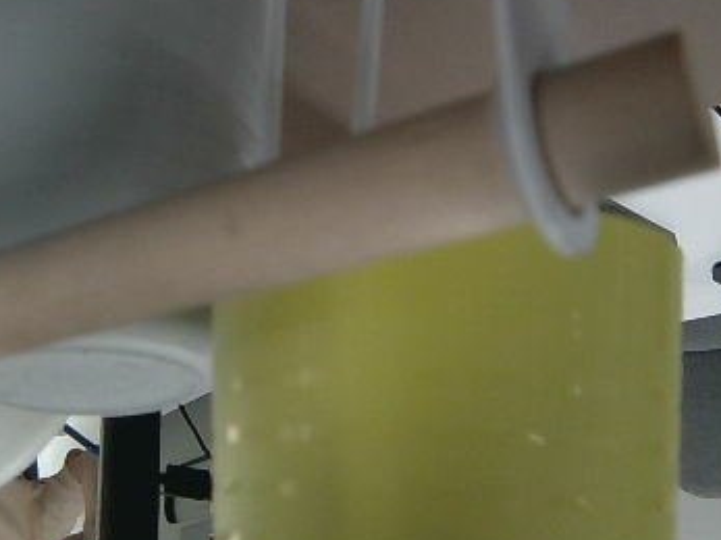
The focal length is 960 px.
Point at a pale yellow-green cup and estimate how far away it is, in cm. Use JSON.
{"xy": [447, 418], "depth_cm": 11.3}
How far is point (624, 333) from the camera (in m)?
0.122
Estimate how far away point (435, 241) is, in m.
0.096
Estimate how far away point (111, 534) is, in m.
0.618
